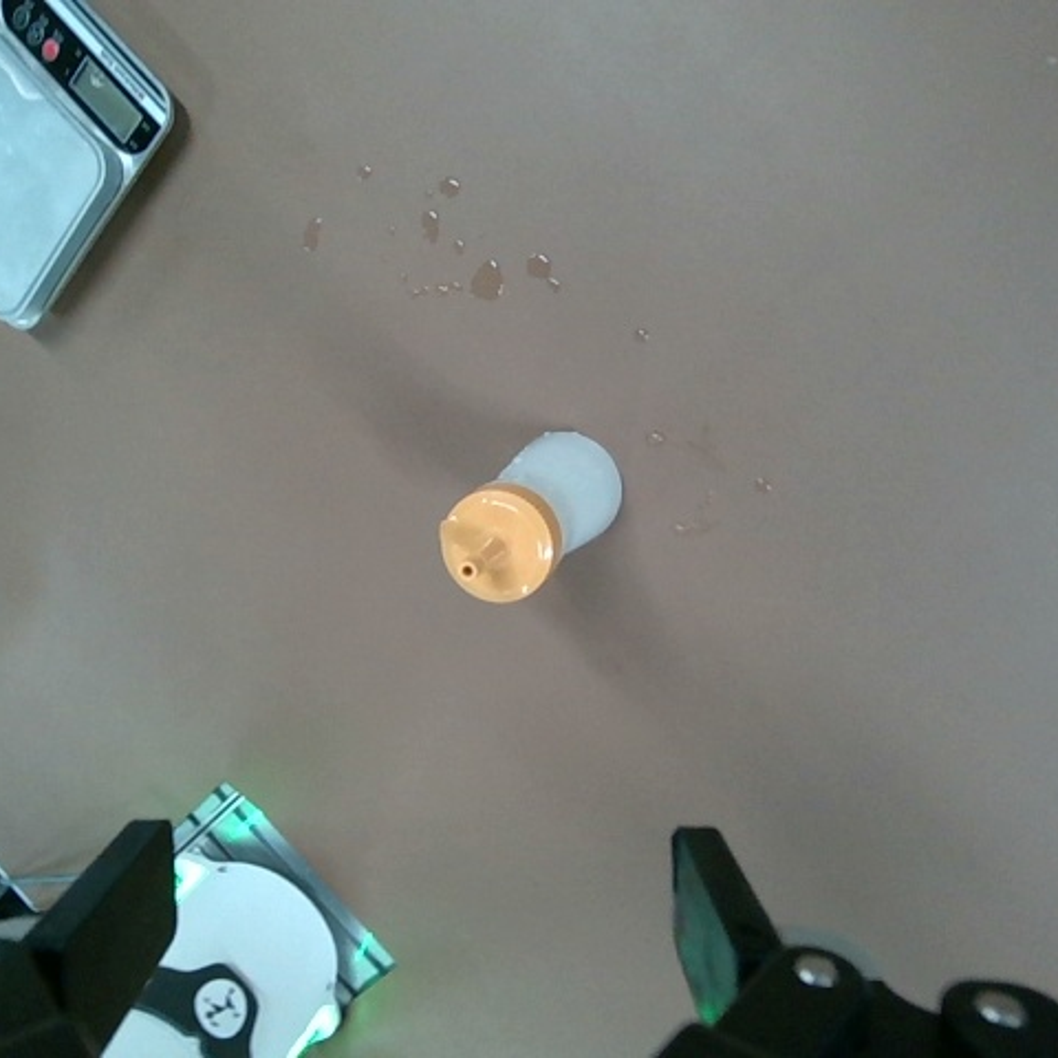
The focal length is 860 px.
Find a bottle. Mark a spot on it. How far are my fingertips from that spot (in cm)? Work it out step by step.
Where the fingertips would meet: pixel (432, 843), depth ~ 16.4 cm
Bottle: pixel (554, 497), depth ~ 41.9 cm
Forward = object depth - fingertip depth = 41.9 - 16.4 = 25.5 cm
Right of the fingertips ~ 4.3 cm
Down from the fingertips ~ -7.7 cm
Straight-line distance = sqrt(forward**2 + right**2 + down**2) = sqrt(25.5**2 + 4.3**2 + (-7.7)**2) = 27.0 cm
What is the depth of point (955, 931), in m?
0.532
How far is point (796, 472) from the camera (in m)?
0.497
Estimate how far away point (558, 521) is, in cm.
40.1
